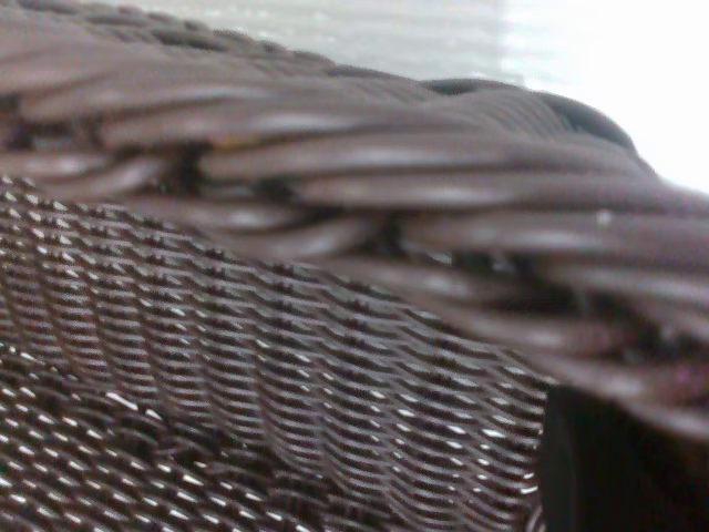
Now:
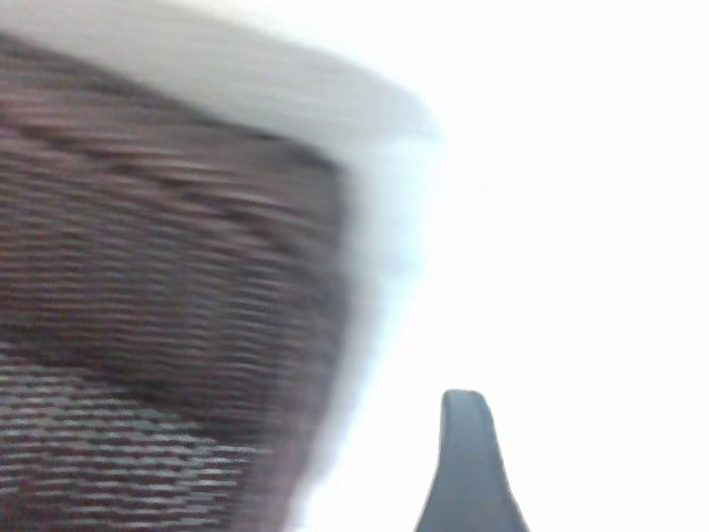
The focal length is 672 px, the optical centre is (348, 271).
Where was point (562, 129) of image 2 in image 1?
out of view
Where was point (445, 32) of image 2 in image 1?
out of view
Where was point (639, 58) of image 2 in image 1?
out of view
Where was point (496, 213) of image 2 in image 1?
out of view
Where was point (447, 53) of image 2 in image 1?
out of view
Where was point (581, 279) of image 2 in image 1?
out of view
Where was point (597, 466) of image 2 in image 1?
out of view
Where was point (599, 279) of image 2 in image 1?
out of view
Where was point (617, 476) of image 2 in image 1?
out of view
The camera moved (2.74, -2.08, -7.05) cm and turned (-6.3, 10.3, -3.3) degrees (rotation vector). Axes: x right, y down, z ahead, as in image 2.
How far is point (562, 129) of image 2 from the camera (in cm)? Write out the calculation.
In image 1: out of view, so can't triangulate
Depth ≈ 24.0 cm
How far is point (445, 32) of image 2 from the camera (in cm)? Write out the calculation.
In image 1: out of view, so can't triangulate
Depth ≈ 24.0 cm
